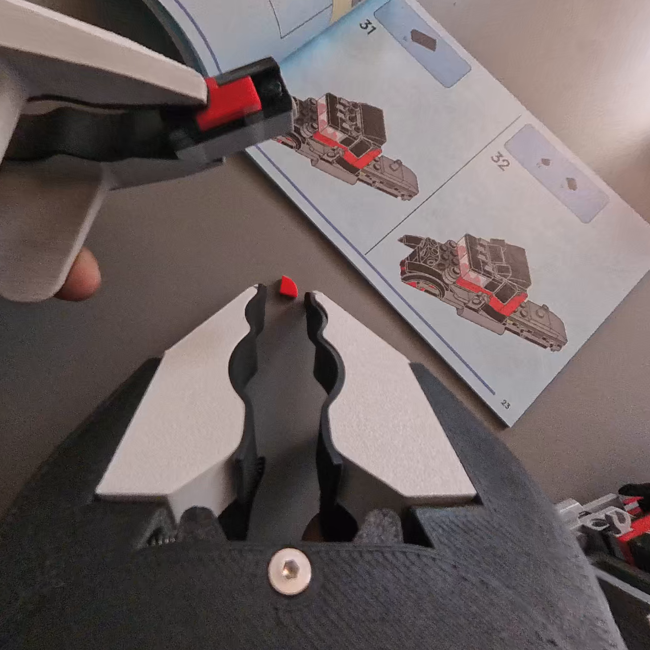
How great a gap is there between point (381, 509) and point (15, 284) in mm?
117

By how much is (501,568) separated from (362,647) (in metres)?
0.026

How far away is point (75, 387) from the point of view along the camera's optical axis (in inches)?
5.20

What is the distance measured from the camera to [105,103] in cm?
8.1

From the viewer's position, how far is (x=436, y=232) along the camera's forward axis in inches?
6.74

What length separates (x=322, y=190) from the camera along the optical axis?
16.5 centimetres

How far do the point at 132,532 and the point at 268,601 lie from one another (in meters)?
0.025

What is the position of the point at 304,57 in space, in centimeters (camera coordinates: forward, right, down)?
(17.6, -1.1, -13.1)

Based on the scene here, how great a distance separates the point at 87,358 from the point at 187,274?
5.2 centimetres

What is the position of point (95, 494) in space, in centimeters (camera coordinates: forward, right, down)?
(6.0, -4.1, 3.0)

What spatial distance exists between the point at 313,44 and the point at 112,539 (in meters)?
0.214

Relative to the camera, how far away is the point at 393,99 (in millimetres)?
181

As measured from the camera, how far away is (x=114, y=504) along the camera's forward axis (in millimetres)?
59

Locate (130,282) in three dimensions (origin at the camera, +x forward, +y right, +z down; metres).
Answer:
(0.143, -0.083, -0.018)

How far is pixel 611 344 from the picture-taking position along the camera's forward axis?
17.6cm

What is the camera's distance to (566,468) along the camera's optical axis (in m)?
0.162

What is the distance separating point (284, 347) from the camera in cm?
15.0

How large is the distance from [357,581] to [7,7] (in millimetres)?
119
